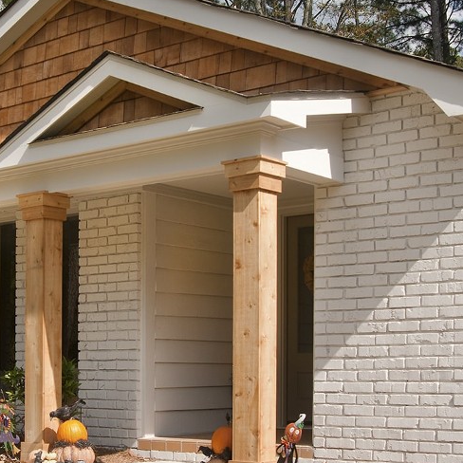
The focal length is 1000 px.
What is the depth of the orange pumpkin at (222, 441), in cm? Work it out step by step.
Opposite edges: (221, 425), (221, 454)
Real size ≈ 22.8 cm
Apparent size = 454 - 425 = 29 px
Depth = focal length · real size / apparent size = 1000 · 22.8 / 29 = 786.2 cm
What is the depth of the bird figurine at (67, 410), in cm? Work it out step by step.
Opposite edges: (50, 417), (85, 402)
Real size ≈ 35.8 cm
Apparent size = √((85 - 50)² + (417 - 402)²) = 38 px
Depth = focal length · real size / apparent size = 1000 · 35.8 / 38 = 942.1 cm
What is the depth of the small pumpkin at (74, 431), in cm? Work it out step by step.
Opposite edges: (56, 433), (88, 433)
Real size ≈ 29.1 cm
Apparent size = 88 - 56 = 32 px
Depth = focal length · real size / apparent size = 1000 · 29.1 / 32 = 909.4 cm
